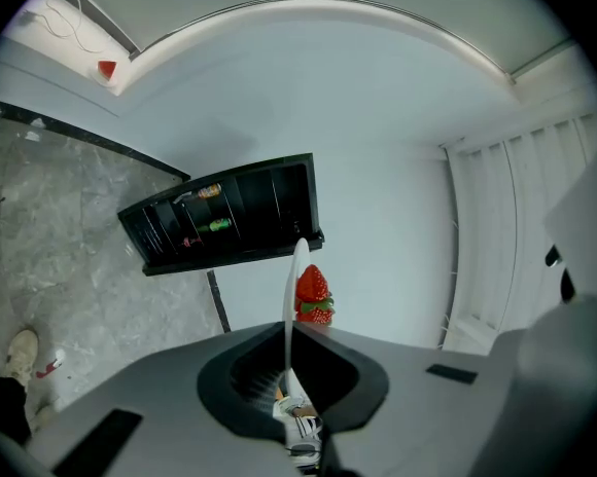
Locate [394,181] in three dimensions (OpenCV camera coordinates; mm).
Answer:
(870, -522, 1257)

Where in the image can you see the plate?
[291, 298]

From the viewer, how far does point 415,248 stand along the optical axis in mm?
1280

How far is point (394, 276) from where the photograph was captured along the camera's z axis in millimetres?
1301

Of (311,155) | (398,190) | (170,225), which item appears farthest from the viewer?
(398,190)

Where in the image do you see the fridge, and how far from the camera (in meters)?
(223,223), 0.818 meters

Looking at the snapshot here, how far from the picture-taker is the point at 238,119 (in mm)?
711

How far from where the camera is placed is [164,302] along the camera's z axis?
80.1cm

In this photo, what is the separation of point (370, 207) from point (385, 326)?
3.879 feet

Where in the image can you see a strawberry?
(311,294)

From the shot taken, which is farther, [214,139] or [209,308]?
[209,308]

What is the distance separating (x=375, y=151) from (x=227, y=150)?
48.75 inches

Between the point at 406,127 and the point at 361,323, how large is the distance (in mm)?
1719

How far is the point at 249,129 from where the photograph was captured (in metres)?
0.819

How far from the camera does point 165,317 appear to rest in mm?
769

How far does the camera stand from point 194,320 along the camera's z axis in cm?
105.6

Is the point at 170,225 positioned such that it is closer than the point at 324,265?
Yes

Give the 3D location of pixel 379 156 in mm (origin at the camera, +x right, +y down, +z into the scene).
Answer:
(732, -743, 1247)

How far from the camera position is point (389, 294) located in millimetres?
1312

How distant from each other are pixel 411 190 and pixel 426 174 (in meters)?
0.282
